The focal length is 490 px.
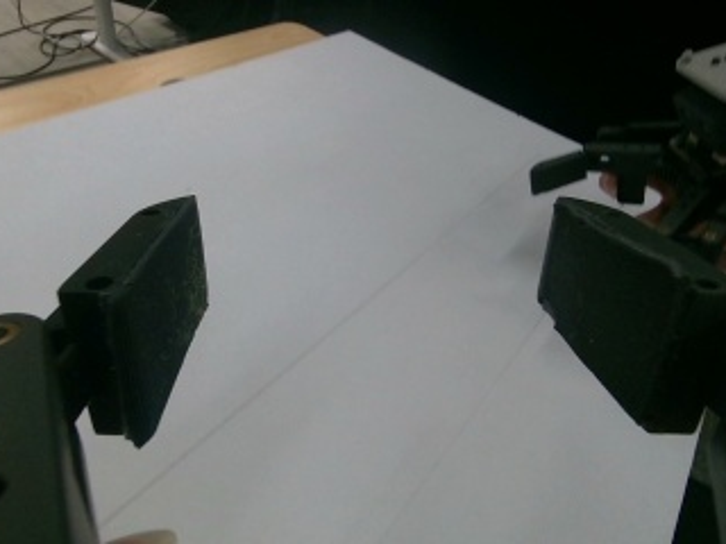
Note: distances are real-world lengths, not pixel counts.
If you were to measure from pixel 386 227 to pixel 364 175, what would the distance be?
67mm

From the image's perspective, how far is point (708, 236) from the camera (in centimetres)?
28.6

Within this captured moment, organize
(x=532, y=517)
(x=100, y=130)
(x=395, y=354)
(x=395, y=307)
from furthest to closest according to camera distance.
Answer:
1. (x=100, y=130)
2. (x=395, y=307)
3. (x=395, y=354)
4. (x=532, y=517)

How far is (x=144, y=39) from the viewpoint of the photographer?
6.535ft

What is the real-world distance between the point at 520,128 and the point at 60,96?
469 mm

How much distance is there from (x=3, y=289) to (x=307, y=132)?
275mm

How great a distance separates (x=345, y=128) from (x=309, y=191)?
0.372 ft

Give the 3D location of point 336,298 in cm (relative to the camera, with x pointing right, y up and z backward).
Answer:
(-1.7, -1.7, -31.7)

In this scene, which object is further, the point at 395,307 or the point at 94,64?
the point at 94,64

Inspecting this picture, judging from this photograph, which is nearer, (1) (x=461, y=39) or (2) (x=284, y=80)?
(2) (x=284, y=80)

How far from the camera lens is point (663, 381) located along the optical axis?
8.2 cm

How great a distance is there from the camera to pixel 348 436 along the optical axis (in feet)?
0.825

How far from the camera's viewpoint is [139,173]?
1.196ft

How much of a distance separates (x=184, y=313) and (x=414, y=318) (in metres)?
0.233

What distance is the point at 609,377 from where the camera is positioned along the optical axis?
3.59 inches

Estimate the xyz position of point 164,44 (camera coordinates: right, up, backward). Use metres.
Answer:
(-0.828, 0.950, -2.004)

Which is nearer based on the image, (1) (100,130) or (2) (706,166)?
(2) (706,166)

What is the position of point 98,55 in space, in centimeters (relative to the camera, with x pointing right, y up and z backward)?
(-102.3, 83.8, -184.8)

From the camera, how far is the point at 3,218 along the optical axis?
306mm

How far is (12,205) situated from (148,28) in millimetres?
2141

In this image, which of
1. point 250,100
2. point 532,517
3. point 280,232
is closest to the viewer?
point 532,517

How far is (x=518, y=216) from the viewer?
16.68 inches

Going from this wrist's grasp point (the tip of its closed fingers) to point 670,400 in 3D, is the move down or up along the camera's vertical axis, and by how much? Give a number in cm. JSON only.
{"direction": "down", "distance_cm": 2.6}

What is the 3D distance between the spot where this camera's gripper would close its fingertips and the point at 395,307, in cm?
21.6

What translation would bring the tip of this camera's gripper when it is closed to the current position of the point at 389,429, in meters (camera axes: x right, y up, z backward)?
(0.013, -0.088, -0.151)

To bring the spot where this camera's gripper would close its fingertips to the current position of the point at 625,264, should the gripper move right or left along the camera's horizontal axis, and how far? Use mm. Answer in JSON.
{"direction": "right", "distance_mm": 46}

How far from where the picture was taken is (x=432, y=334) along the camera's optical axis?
312 mm
